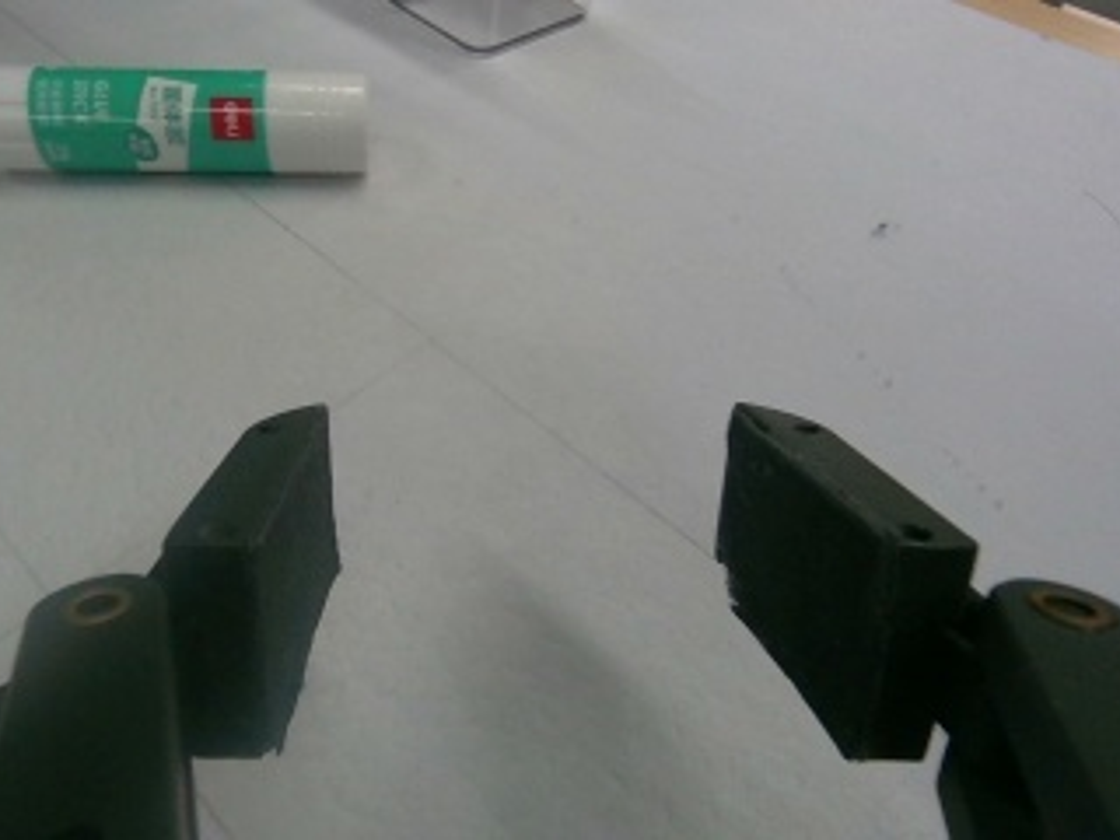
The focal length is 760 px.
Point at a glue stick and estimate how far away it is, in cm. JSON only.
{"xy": [61, 117], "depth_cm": 18.4}
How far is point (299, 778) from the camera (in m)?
0.119
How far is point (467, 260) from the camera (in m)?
0.194
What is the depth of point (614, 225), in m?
0.207
